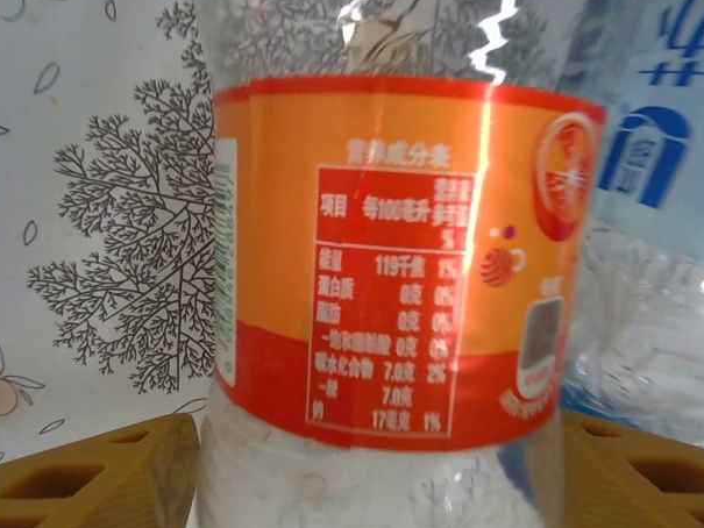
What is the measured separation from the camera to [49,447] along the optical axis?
0.365 feet

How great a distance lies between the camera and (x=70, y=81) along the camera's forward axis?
94 millimetres

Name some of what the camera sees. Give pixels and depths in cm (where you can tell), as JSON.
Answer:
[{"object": "orange-labelled bottle", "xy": [383, 264], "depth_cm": 4.9}, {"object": "blue-labelled bottle", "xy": [656, 218]}]

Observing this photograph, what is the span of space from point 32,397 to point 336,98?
0.11m

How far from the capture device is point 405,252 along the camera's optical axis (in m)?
0.05

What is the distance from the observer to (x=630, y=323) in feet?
0.38

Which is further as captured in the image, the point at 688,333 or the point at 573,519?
the point at 688,333

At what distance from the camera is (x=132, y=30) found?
3.68 inches

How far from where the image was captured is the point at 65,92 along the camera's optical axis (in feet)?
0.31

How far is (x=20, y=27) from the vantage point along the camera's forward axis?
0.09m

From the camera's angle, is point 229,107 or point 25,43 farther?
point 25,43

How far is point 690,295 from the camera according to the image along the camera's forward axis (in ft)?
0.36

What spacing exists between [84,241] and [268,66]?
56 mm

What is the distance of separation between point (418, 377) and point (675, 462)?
0.05 metres

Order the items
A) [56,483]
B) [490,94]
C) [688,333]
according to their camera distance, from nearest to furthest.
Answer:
1. [490,94]
2. [56,483]
3. [688,333]

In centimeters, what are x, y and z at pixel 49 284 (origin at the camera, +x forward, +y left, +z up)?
(10.3, 6.8, -0.5)

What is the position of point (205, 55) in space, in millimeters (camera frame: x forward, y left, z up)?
(96, 31, 44)
